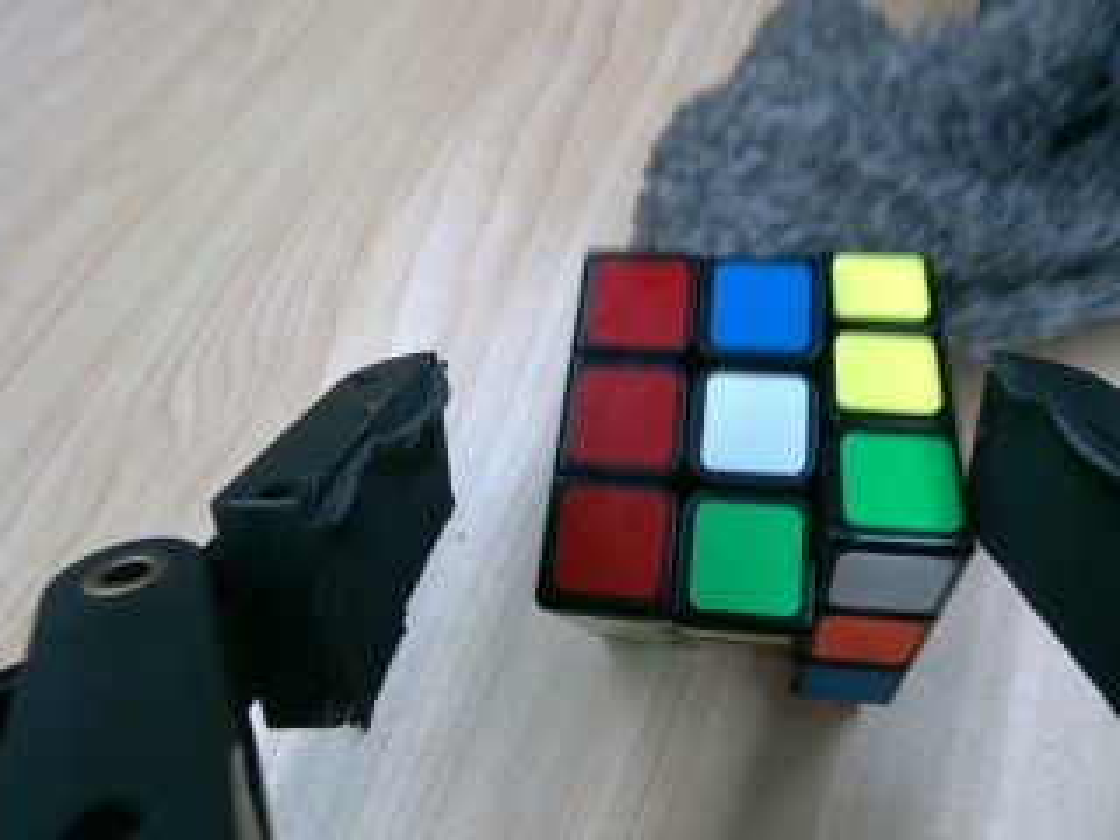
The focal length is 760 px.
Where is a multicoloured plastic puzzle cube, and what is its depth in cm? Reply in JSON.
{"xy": [757, 460], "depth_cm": 9.8}
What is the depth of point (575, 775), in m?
0.14
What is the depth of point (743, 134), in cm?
17.1
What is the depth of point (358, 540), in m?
0.07
